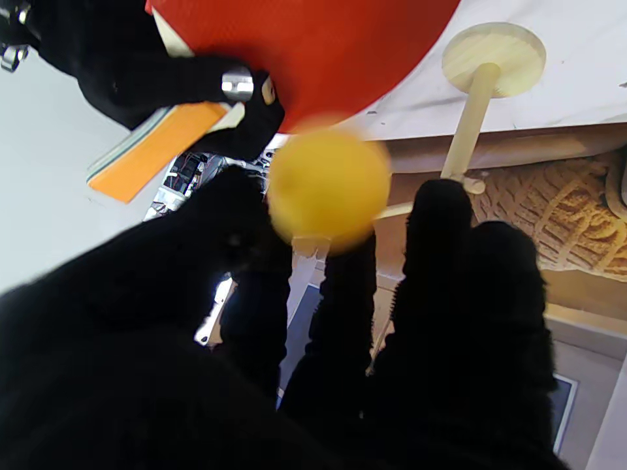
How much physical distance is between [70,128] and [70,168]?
98 mm

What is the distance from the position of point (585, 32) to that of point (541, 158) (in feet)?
0.79

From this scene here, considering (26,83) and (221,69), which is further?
(26,83)

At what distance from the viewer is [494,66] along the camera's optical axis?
0.34m

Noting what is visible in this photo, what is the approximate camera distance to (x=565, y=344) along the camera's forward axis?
0.39 meters

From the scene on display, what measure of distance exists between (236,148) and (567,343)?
406 mm

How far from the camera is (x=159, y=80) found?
0.17m

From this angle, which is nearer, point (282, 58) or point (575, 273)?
point (282, 58)

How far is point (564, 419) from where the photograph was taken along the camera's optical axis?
366 millimetres

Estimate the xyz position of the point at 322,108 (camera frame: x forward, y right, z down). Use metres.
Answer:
(0.213, 0.005, -0.075)

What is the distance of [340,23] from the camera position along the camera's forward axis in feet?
0.57

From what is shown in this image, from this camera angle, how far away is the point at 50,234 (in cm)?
88.3

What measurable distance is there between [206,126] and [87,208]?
928 millimetres

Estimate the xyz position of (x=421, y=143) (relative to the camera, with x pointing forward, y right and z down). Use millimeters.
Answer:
(644, 191, -163)

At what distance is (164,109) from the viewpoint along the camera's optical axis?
18.6cm

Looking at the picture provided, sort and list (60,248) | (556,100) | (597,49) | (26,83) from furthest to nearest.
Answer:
1. (60,248)
2. (26,83)
3. (556,100)
4. (597,49)

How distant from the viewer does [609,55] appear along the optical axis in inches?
11.88

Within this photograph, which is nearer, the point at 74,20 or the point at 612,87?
the point at 74,20

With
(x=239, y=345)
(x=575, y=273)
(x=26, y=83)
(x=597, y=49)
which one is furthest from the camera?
(x=26, y=83)

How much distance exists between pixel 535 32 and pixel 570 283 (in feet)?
0.90

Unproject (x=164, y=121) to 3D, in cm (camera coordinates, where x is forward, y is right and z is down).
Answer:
(18.7, -7.9, -6.1)

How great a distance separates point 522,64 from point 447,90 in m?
0.10

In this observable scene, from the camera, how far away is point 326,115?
22.1cm
